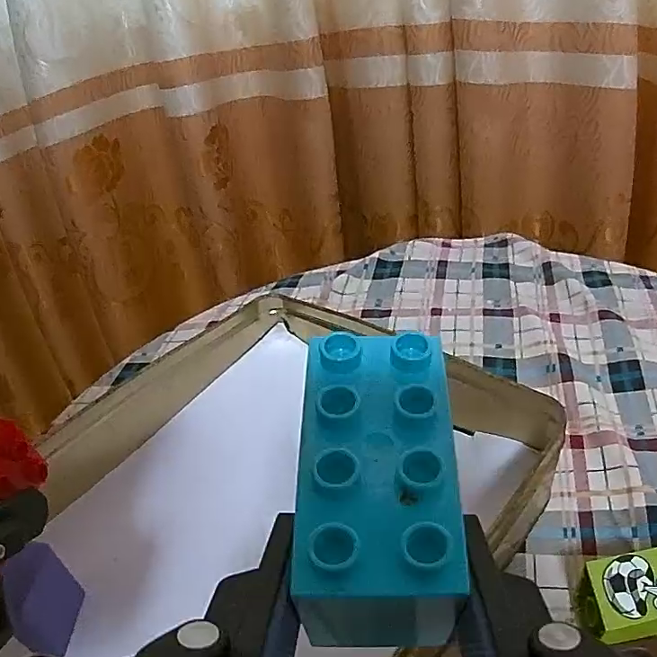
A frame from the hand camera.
Q: To carry the blue brick at pixel x=378, y=545 over to the green cube at pixel x=628, y=598, should the arm head toward the right side of the frame?
A: Yes
Q: To have a horizontal scan of the image reach the blue brick at pixel x=378, y=545 before the green cube at pixel x=628, y=598, should it begin at the right or left edge?
A: Left
